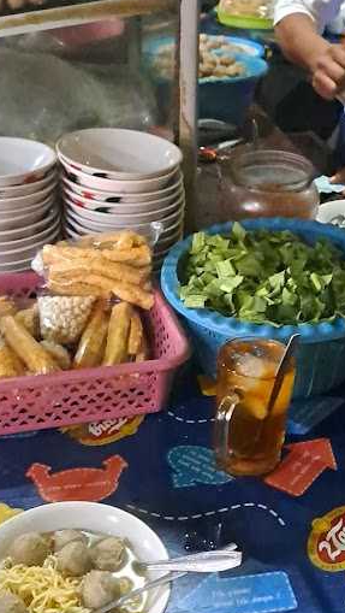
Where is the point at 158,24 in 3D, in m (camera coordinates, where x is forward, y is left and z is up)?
(1.47, 0.03, 0.54)

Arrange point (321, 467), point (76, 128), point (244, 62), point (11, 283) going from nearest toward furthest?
point (321, 467) < point (11, 283) < point (76, 128) < point (244, 62)

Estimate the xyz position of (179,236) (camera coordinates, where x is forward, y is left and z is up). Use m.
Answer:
(1.51, -0.01, 0.14)

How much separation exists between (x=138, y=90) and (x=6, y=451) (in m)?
0.80

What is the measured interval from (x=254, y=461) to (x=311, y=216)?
64 centimetres

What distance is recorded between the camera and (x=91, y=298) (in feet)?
4.10

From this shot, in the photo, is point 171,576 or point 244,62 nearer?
point 171,576

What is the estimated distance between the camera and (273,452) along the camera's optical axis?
3.60 ft

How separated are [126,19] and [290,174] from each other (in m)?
0.43

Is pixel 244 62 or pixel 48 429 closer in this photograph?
pixel 48 429

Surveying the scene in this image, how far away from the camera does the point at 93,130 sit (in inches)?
60.0

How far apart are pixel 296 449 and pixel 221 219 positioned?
26.3 inches

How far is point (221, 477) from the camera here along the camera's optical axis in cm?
109

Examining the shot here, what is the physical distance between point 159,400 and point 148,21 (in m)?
0.74

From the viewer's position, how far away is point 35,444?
1143 mm

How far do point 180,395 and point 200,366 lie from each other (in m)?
0.08

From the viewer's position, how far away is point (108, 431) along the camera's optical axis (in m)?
1.17

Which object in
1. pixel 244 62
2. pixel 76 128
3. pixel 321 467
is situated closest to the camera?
pixel 321 467

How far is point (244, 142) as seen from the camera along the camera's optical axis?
2519 mm

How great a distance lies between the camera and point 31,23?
4.53 ft

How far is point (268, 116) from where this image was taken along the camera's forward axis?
3.29 meters

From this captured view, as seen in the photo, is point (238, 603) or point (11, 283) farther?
point (11, 283)

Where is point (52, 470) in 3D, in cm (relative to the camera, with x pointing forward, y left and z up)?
(110, 17, -24)
